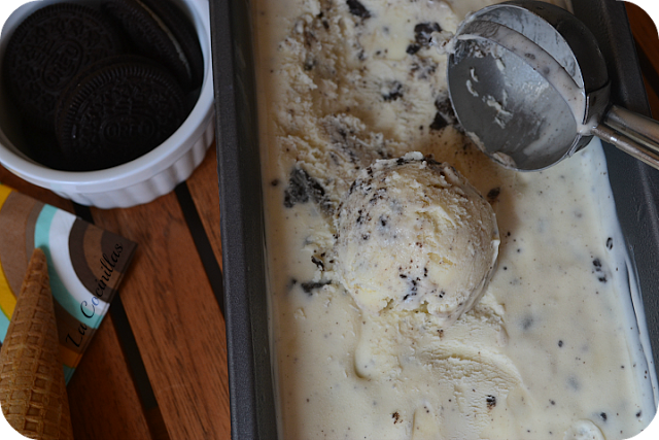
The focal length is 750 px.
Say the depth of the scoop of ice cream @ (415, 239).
Roughly 23 cm from the viewpoint.
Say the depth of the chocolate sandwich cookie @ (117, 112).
Roughly 26 cm from the viewpoint.
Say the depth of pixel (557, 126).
Roughly 25 cm from the viewpoint.
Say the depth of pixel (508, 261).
Roughly 25 cm from the viewpoint.
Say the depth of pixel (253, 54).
Roughly 27 cm from the viewpoint.
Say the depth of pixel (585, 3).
Roughly 26 cm from the viewpoint.
